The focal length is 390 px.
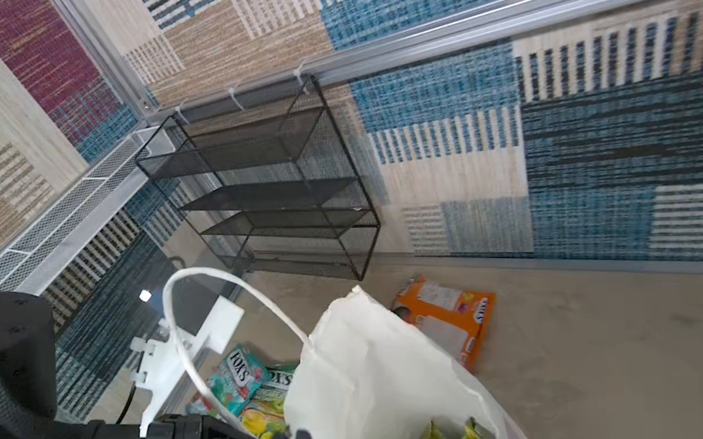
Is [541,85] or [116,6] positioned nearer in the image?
[541,85]

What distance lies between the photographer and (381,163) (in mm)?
683

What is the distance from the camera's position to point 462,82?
1.812ft

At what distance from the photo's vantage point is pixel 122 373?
0.683 meters

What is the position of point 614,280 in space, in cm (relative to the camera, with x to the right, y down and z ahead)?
(36.2, 8.3, 61.1)

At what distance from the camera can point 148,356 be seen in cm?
22.7

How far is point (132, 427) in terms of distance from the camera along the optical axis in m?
0.206

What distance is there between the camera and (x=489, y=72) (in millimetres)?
536

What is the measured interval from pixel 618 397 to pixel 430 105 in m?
0.411

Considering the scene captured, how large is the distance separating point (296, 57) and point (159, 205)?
42.4cm

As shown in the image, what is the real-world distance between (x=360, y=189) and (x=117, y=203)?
41.2cm

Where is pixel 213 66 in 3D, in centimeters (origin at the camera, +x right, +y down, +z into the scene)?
(-23.4, -24.1, 63.5)

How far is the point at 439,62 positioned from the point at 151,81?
1.699 ft

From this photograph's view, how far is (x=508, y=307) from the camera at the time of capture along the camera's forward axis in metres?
0.631

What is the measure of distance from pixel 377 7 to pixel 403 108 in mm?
140

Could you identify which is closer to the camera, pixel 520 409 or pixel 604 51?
pixel 604 51

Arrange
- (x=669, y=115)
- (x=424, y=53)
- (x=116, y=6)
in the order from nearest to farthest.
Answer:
(x=424, y=53), (x=669, y=115), (x=116, y=6)

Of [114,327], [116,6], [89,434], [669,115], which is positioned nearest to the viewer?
[89,434]

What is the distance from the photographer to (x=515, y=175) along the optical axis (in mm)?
624

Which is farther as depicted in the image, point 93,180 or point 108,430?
point 93,180

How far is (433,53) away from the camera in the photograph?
479 mm

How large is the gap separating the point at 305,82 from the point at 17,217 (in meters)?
0.497

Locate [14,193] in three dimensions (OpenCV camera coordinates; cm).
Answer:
(-53.6, -4.0, 54.0)
